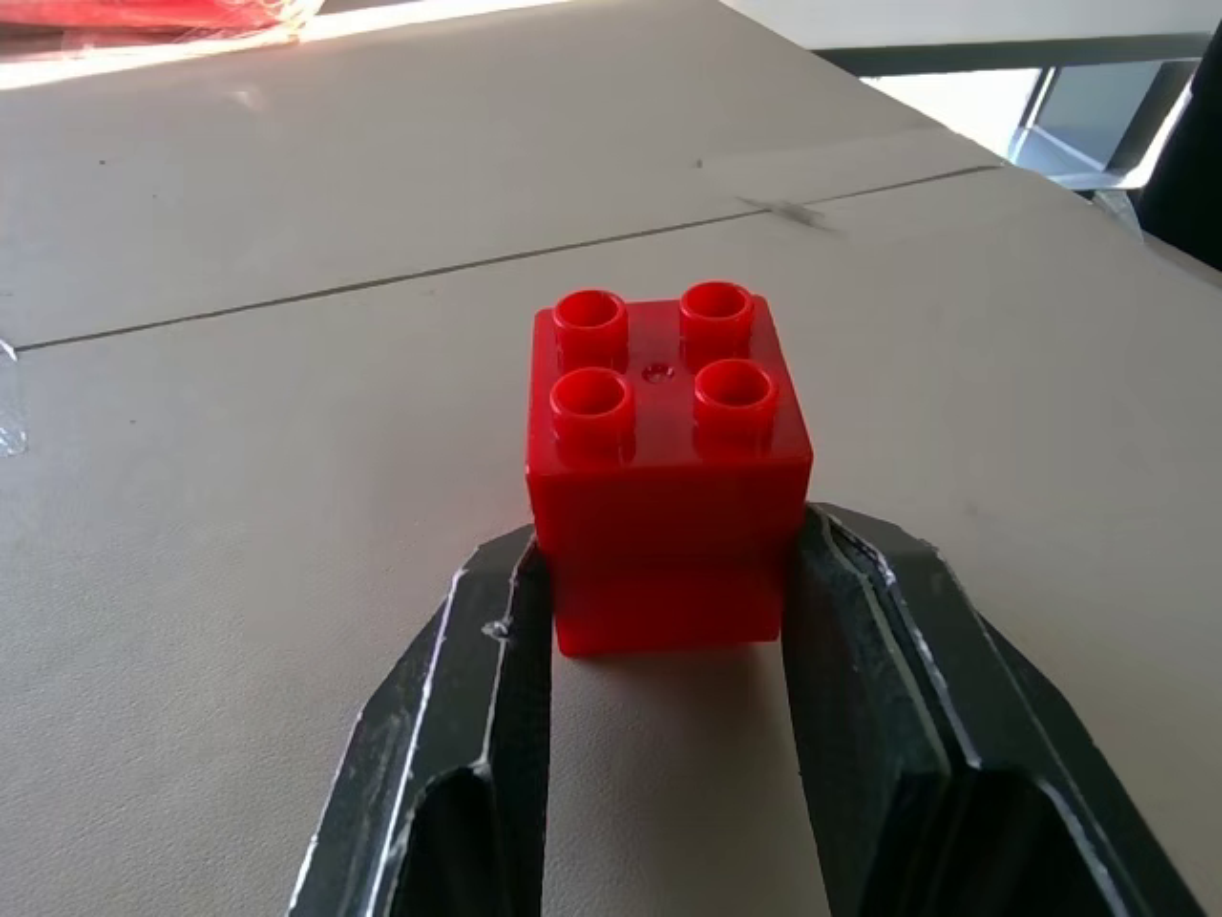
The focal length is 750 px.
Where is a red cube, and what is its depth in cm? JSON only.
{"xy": [669, 444], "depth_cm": 8.0}
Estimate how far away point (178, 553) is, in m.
0.11
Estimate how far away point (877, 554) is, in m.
0.07
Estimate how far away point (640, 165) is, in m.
0.21
